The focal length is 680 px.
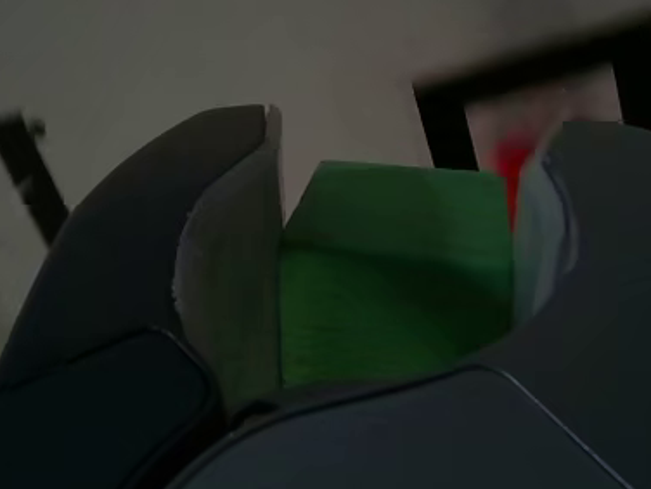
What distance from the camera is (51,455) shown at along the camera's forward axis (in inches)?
2.50

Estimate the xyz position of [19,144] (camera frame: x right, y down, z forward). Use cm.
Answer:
(-14.3, -4.6, 30.5)

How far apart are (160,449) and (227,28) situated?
24.0 centimetres

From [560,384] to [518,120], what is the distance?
0.790 feet

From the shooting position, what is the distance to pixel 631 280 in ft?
0.240

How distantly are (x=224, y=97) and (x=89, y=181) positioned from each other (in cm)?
7.9

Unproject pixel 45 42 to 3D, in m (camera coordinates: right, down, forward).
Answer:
(-0.123, -0.088, 0.282)

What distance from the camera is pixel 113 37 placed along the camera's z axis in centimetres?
27.9

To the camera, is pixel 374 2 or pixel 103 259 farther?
pixel 374 2

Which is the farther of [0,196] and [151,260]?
[0,196]

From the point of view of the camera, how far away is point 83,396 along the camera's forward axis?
0.068 meters

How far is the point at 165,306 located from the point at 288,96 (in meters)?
0.224

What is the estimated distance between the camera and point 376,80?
0.283 meters

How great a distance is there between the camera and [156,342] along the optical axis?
0.072 m

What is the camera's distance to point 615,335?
68 mm

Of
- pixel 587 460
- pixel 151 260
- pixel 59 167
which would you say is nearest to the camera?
pixel 587 460

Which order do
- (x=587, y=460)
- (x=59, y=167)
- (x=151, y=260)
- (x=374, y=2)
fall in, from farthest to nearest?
(x=59, y=167) > (x=374, y=2) > (x=151, y=260) > (x=587, y=460)

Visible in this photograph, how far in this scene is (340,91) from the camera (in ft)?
0.938

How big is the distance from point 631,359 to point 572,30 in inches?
9.30

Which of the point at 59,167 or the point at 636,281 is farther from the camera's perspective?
the point at 59,167

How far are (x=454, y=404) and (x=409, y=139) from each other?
0.240 metres

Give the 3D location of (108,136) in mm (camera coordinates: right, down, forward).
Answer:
(-100, -49, 301)

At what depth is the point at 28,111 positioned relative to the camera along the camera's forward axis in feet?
0.976
